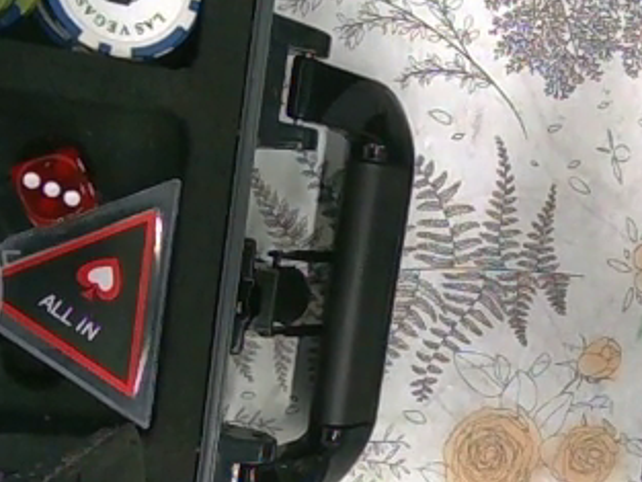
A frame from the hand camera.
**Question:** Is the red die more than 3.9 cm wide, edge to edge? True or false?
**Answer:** False.

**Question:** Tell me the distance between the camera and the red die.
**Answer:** About 23.1 cm.

